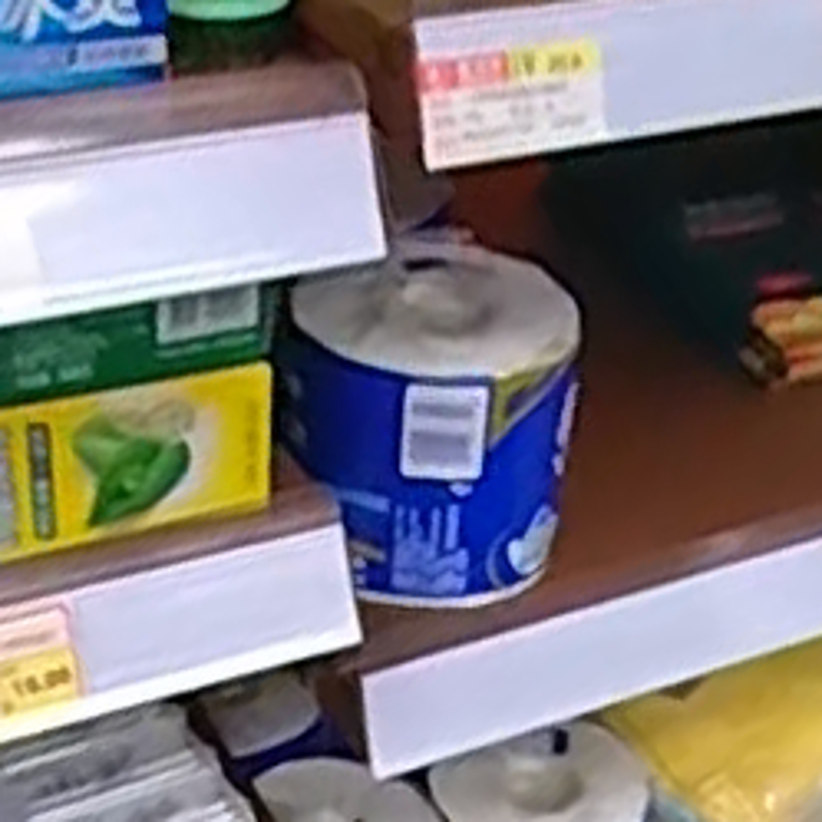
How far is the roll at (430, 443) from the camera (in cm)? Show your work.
Edge pixels: (433, 229), (435, 609)
True size ≈ 14.9 cm
Apparent size = √((435 - 433)² + (609 - 229)²) = 380 px
Focal length ≈ 1850 px
Distance from the camera = focal length × true size / apparent size = 1850 × 14.9 / 380 = 72.5 cm
